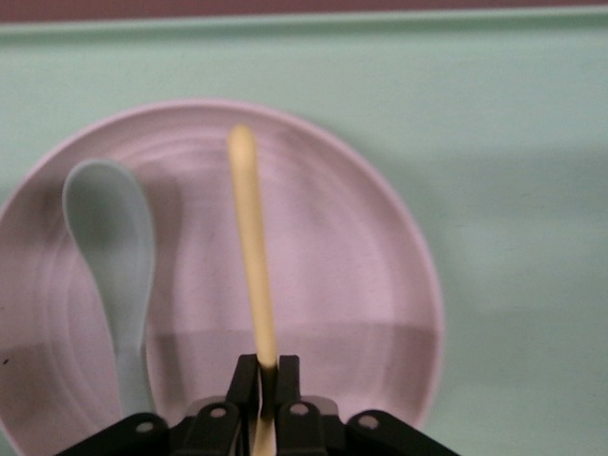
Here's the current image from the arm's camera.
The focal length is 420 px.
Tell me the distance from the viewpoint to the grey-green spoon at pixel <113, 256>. 17.5 cm.
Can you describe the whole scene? A pale pink round plate sits on a light green tray, with a grey-green spoon resting on the plate. A black gripper reaches in from the bottom, with a thin pale yellow handle between its jaws. A strip of reddish-brown surface shows past the tray's edge at the top.
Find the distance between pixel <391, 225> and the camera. 19.1 cm.
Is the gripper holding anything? Yes, a thin pale yellow utensil handle is between its black jaws.
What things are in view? Plate, spoon, yellow-handled utensil, tray, black gripper
